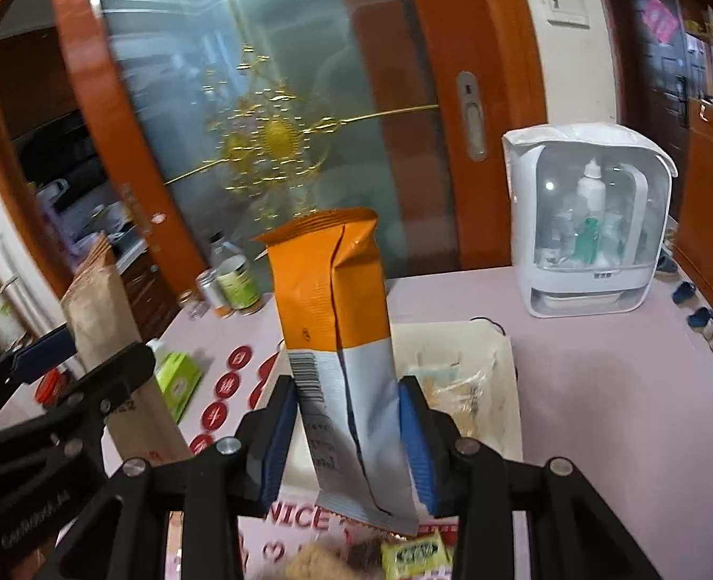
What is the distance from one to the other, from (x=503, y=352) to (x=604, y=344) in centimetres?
20.7

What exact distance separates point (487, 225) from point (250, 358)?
52.6 cm

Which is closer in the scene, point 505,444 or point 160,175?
point 505,444

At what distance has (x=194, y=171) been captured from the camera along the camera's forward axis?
61.3 centimetres

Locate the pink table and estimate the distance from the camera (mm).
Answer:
(611, 412), 317 mm

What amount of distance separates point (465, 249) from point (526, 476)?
2.021 ft

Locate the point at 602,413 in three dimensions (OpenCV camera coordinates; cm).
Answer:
(33.6, 16.3, 32.2)

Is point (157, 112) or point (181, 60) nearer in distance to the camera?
point (181, 60)

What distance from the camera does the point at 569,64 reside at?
35.5 cm

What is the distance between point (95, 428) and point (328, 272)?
0.099 metres

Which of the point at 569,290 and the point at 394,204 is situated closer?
the point at 569,290

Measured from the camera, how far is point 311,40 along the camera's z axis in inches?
17.03

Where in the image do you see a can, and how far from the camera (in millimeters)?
[214, 292], 673 millimeters

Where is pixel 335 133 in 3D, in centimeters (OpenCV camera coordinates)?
(-3.6, -28.5, 54.1)

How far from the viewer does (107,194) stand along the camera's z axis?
1.483 meters

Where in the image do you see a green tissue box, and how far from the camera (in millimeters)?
(179, 375), 511 millimeters

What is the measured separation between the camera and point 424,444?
0.075 metres

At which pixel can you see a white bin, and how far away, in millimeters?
(499, 359), 401 millimeters

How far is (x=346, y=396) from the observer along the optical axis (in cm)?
9.9

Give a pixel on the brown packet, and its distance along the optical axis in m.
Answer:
[97,306], 0.119 m

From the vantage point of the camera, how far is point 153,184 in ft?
2.021

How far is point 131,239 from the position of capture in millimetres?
1401
